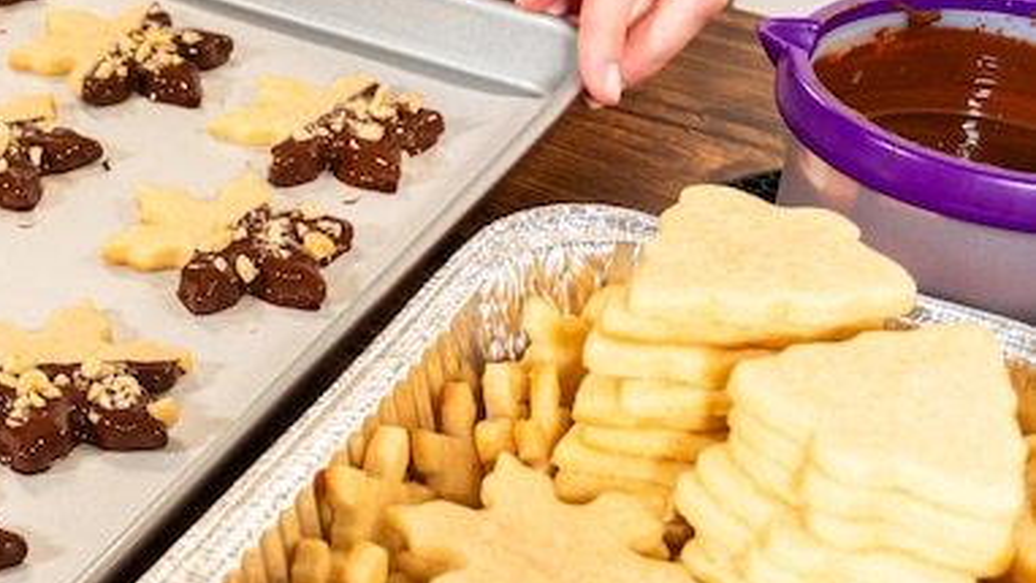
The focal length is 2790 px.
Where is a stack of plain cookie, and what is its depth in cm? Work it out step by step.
Location: (709, 332)
Edge pixels: (557, 473), (844, 218)
Size in pixels = √((844 − 557)² + (473 − 218)²) = 384 px
True size ≈ 9.3 cm
Depth = focal length × true size / size in pixels = 2790 × 9.3 / 384 = 67.6 cm
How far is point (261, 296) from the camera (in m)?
0.83
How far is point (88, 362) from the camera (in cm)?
78.4
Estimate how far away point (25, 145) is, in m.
0.89
